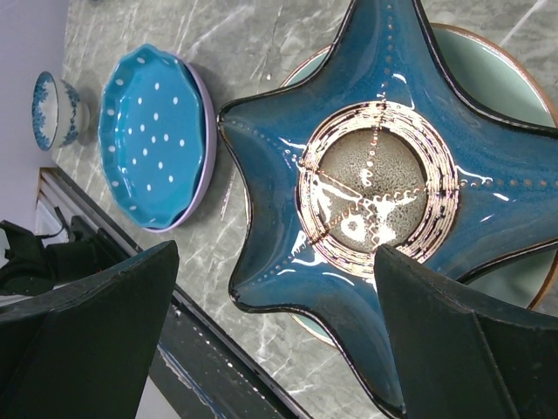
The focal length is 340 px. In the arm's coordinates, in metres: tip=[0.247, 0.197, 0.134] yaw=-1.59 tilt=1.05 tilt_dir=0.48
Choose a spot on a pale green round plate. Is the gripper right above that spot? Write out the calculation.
Pale green round plate: at (519, 275)
Where the gripper would land: (362, 236)
Offset right in the image ~ 0.081 m
Offset up in the image ~ -0.012 m
Image right, in the arm's axes = (cos(yaw), sin(yaw)) = (cos(-1.59), sin(-1.59)) = (-0.019, -1.000)
Image up, in the arm's axes = (-sin(yaw), cos(yaw)) = (1.000, -0.019)
Move = offset right * image right + offset up * image up = 0.081 * (-0.019, -1.000) + (-0.012) * (1.000, -0.019) = (-0.014, -0.081) m
Target = tip + move = (0.247, 0.197) + (-0.014, -0.081) = (0.233, 0.116) m
Length of the move = sqrt((-0.014)**2 + (-0.081)**2) = 0.082 m
Lined up (within 0.02 m)? 0.082 >= 0.02, so no
